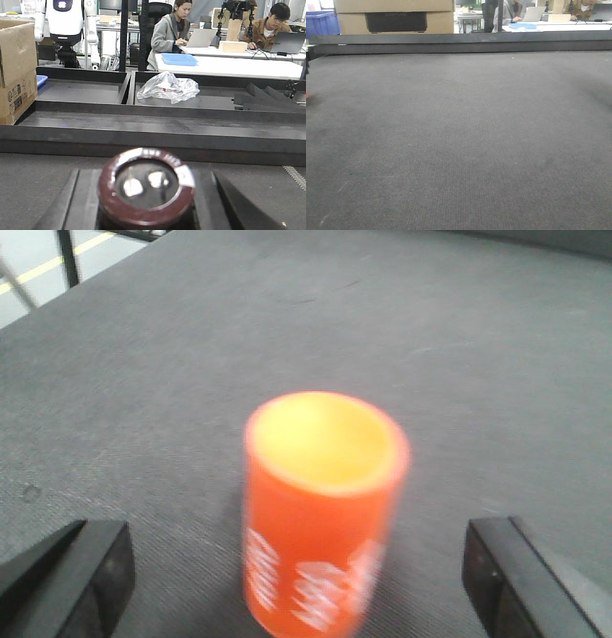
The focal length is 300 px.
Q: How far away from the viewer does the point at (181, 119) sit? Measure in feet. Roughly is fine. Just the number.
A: 3
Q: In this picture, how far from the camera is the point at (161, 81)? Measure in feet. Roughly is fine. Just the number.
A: 5
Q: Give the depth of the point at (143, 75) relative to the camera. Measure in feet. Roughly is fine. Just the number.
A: 5
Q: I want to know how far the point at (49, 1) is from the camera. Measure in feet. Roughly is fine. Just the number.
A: 8
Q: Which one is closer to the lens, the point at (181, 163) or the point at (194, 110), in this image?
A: point at (181, 163)
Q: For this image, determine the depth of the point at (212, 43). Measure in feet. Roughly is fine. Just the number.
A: 9
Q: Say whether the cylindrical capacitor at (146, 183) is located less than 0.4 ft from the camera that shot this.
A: yes
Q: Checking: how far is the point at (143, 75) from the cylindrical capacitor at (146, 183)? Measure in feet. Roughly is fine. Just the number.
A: 5
